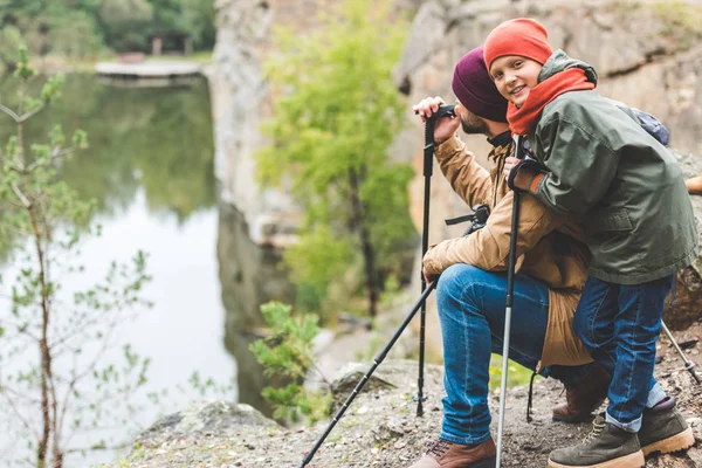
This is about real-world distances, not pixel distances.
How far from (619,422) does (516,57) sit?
4.64 feet

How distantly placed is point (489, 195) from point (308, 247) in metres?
16.0

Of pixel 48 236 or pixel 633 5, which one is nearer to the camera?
pixel 48 236

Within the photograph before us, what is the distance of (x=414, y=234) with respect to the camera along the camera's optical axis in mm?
20953

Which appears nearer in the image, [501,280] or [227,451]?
[501,280]

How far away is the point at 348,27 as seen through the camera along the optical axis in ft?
66.0

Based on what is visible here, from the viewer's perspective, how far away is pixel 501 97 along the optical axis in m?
3.05

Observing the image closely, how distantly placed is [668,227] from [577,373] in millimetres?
1022

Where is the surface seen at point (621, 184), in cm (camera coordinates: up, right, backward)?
(17, 93, -259)

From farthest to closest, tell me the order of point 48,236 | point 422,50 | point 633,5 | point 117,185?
point 117,185 > point 422,50 > point 633,5 > point 48,236

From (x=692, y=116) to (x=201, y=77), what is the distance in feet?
197

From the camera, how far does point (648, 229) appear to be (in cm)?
258

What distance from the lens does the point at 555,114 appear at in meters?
2.56

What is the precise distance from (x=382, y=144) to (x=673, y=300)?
15.8 meters

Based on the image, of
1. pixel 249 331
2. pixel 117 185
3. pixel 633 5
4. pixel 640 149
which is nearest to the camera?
pixel 640 149

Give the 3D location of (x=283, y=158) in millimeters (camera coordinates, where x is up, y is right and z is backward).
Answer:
(1995, -1778, -20000)

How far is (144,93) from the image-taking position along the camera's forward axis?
56.6 meters

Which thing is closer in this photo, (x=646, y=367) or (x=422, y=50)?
(x=646, y=367)

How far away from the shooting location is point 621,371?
279cm

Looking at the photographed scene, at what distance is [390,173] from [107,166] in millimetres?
19265

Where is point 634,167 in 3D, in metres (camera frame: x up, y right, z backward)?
(0.22, 0.96, -2.57)

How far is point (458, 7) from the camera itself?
11367 mm

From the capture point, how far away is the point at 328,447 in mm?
4133
